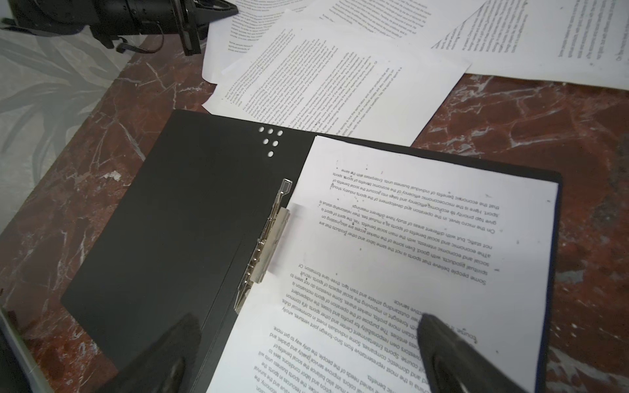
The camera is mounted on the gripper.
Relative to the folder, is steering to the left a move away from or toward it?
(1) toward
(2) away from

1

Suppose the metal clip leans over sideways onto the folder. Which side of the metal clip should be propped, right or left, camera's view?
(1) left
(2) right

1

